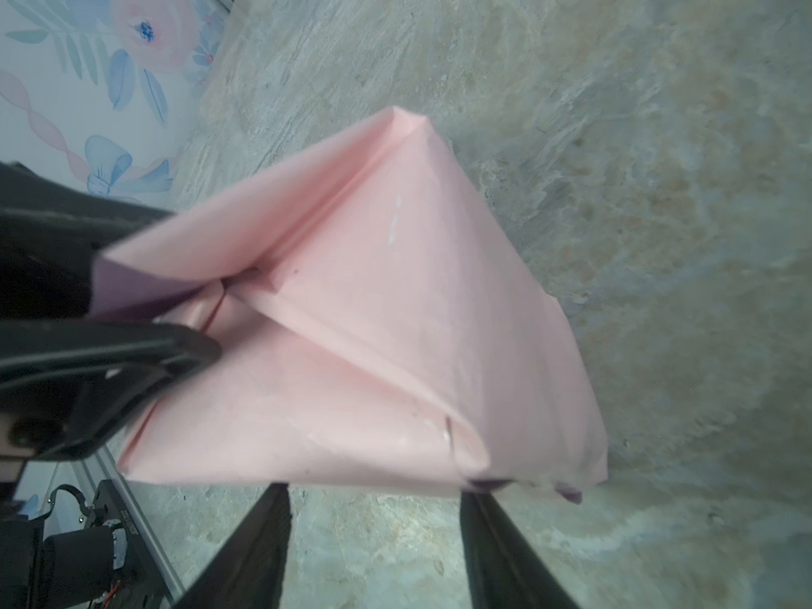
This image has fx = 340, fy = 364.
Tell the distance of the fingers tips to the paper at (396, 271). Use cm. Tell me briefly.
Distance from the fingertips to the paper at (396, 271): 6.1 centimetres.

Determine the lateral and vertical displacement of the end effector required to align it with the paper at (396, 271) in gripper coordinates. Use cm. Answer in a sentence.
Go 0.5 centimetres right and 6.0 centimetres up.

